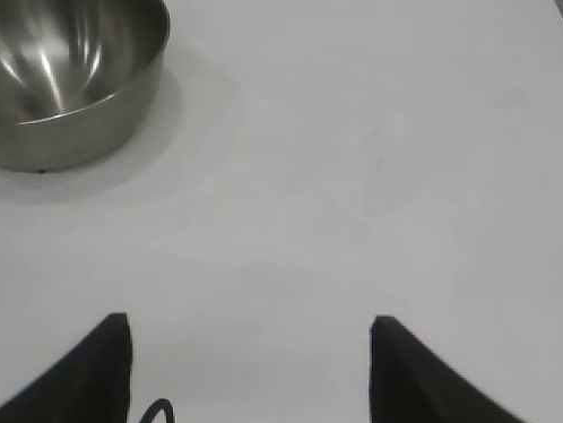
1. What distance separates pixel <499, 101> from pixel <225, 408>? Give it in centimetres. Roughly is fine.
Estimated: 36 cm.
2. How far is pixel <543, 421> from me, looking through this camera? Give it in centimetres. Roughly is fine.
It's roughly 34 cm from the lens.
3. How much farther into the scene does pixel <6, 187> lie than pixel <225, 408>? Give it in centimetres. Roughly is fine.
Roughly 10 cm farther from the camera.
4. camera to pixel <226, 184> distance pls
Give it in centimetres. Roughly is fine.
Pixel <226, 184> sits about 45 cm away.
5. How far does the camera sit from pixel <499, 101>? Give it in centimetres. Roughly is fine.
I'd say 53 cm.
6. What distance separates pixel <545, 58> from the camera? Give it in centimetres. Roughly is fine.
Close to 57 cm.
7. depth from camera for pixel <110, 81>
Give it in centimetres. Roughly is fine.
52 cm or so.
